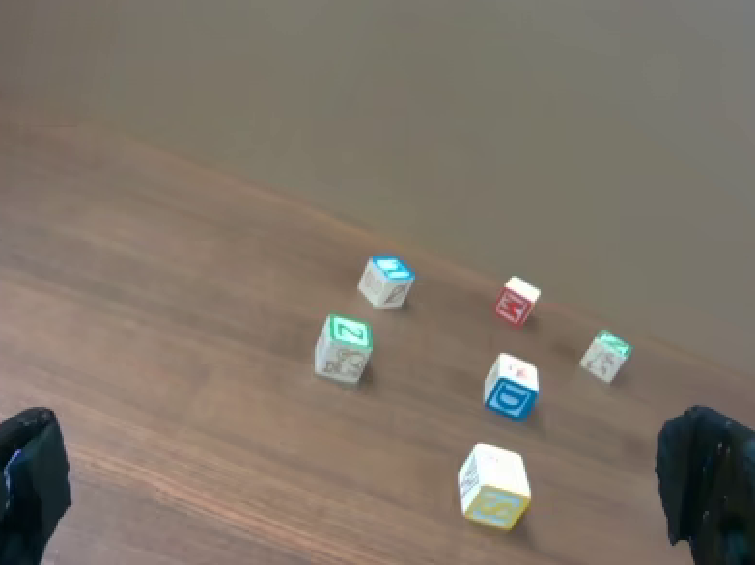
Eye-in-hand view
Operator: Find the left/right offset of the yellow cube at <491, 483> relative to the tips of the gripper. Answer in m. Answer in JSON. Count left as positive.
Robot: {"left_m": -0.064}
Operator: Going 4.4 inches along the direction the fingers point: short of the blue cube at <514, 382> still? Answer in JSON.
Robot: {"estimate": true}
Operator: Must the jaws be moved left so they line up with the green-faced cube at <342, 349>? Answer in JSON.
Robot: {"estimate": true}
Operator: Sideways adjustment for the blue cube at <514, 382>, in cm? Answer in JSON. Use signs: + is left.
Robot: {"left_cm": -9.7}
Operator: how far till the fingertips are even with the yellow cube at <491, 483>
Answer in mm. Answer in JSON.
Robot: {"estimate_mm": 174}
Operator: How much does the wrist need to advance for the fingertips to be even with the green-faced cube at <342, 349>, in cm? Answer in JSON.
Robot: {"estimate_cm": 25.8}
